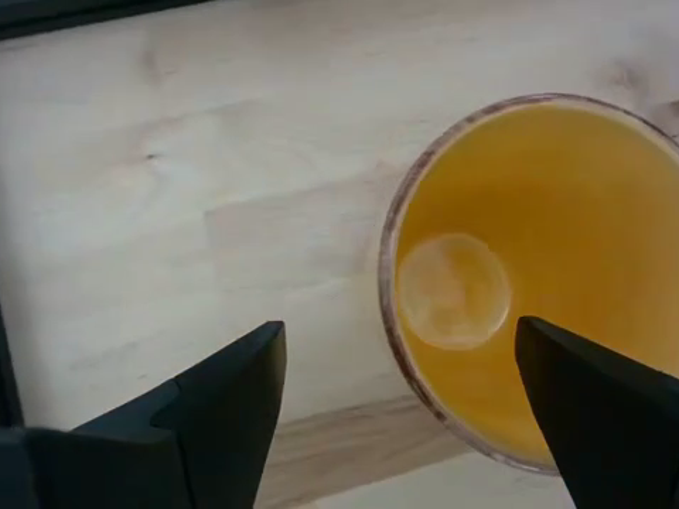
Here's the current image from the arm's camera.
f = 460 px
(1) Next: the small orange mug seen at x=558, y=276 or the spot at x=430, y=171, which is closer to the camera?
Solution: The closer one is the spot at x=430, y=171.
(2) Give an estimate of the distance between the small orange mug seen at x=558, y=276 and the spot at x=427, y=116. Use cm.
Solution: Around 9.4 centimetres, point to point.
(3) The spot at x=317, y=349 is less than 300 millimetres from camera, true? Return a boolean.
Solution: true
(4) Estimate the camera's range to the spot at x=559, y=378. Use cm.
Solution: It's roughly 8.5 centimetres from the lens.
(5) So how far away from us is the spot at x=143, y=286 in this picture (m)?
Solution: I'd estimate 0.197 metres.
